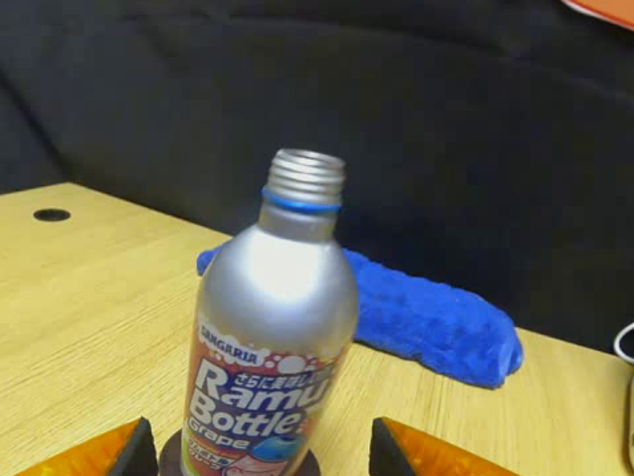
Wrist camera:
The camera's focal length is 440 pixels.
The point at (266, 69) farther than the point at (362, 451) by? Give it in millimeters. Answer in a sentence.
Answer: The point at (266, 69) is farther from the camera than the point at (362, 451) by 192 mm.
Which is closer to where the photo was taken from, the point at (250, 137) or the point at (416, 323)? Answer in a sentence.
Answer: Of the two, the point at (250, 137) and the point at (416, 323), the one nearest the camera is the point at (416, 323).
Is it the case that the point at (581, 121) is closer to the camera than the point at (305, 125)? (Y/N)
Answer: Y
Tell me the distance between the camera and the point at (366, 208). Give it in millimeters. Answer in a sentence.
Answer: The camera depth at the point at (366, 208) is 474 mm.
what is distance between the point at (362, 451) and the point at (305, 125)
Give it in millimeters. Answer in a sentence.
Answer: The vector from the point at (362, 451) to the point at (305, 125) has a length of 371 mm.
